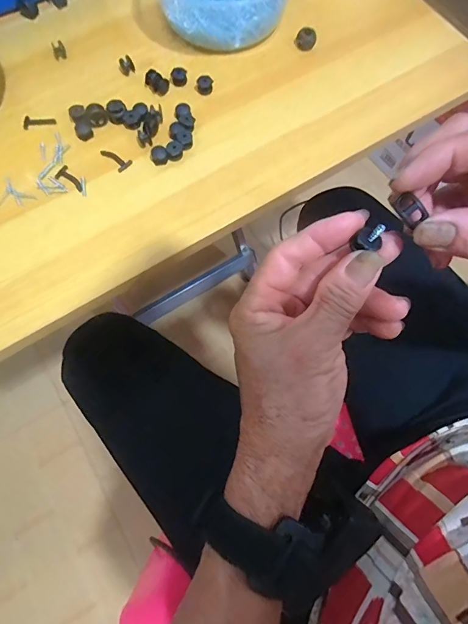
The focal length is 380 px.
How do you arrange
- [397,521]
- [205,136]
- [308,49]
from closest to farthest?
1. [397,521]
2. [205,136]
3. [308,49]

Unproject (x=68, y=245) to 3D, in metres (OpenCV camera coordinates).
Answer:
(-0.128, -0.051, 0.294)

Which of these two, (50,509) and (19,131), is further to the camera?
(50,509)

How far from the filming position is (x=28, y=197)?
305mm

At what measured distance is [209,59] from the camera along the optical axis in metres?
0.35

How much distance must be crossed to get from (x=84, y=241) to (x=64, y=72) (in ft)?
0.59

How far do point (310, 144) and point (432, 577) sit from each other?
0.32m

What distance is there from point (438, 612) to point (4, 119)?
48.0 cm

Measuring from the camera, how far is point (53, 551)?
66.3 centimetres

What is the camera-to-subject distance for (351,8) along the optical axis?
1.239ft

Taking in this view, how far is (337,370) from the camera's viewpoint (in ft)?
0.59

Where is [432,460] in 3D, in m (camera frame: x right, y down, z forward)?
(0.151, 0.113, 0.289)

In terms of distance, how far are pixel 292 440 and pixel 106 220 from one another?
0.726ft

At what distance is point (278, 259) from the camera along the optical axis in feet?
0.63

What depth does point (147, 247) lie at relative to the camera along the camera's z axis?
0.29 metres

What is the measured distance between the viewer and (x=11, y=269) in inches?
11.43

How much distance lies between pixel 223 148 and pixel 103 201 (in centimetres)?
11.0

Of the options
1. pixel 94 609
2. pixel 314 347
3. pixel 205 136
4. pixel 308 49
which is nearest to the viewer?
pixel 314 347

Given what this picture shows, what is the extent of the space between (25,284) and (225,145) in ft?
0.64

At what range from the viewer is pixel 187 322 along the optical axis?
0.82 m

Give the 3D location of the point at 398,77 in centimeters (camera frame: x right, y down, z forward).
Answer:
(15.3, -21.9, 35.5)

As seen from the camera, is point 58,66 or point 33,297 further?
point 58,66

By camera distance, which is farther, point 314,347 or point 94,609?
point 94,609
